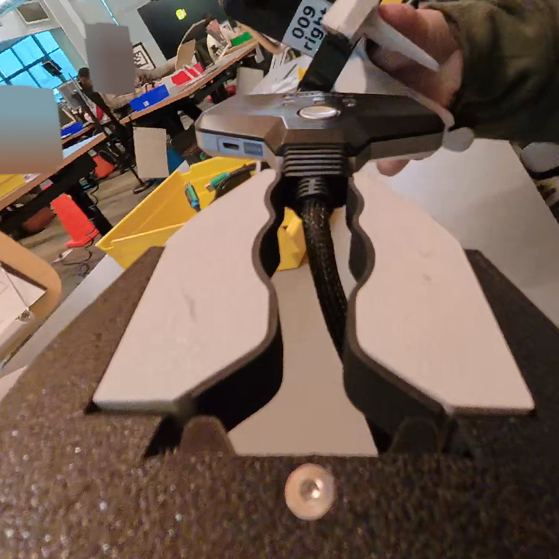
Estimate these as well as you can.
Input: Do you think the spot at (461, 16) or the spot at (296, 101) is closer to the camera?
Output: The spot at (296, 101).
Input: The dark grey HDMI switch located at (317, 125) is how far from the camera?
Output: Around 14.1 centimeters.
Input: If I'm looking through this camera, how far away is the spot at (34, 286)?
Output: Around 51.4 centimeters.
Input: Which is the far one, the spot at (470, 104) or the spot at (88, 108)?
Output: The spot at (88, 108).
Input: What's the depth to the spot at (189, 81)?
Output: Around 367.9 centimeters.
